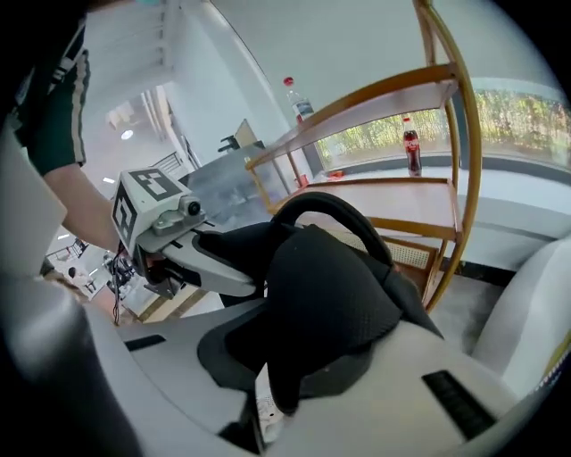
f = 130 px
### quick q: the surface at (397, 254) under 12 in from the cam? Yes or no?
No.

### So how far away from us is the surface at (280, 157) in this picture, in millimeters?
818 mm.

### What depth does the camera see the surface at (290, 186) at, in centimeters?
89.8 cm.

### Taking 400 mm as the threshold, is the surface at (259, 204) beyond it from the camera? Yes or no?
Yes.

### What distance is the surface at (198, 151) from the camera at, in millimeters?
2095 mm.

